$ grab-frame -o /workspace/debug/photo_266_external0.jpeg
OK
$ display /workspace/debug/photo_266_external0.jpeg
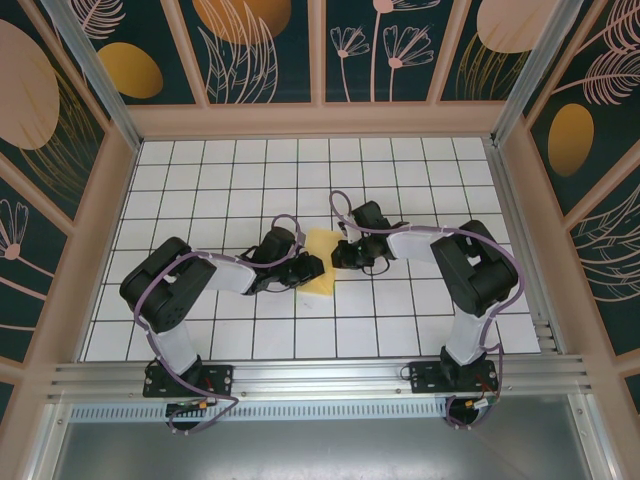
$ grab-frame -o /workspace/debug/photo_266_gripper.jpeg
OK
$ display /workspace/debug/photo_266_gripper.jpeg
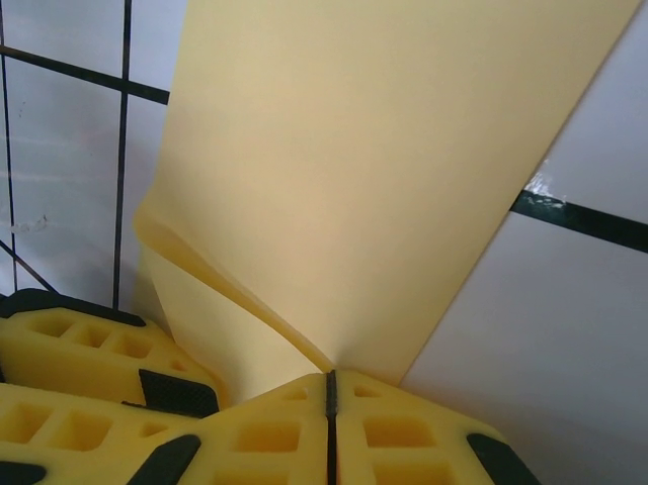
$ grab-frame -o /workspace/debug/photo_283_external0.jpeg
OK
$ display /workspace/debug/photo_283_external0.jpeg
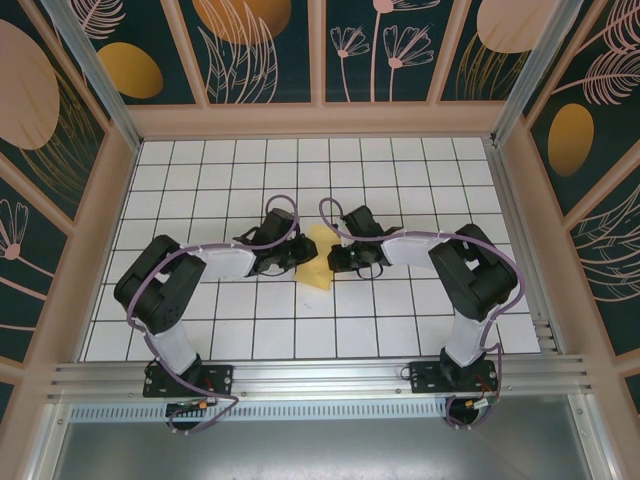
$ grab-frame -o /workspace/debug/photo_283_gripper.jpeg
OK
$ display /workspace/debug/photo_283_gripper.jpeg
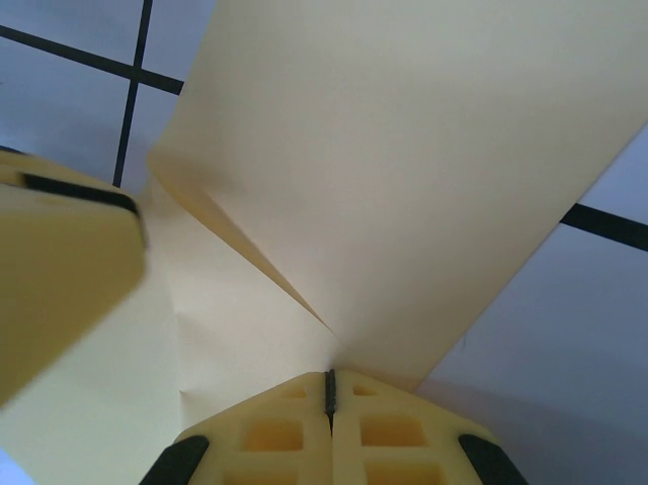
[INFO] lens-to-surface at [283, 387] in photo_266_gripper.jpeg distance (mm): 81
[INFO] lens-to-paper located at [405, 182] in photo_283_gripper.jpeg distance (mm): 83
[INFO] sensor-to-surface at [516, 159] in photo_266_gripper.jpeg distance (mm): 67
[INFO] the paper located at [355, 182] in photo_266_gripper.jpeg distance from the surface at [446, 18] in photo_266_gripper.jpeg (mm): 34
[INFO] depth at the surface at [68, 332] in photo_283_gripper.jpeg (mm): 68
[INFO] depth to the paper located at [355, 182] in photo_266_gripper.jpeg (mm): 85
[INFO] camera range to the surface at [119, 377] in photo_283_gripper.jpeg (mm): 136
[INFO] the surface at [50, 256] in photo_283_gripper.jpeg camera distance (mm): 63
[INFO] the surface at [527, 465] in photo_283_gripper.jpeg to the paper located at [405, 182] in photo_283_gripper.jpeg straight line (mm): 60
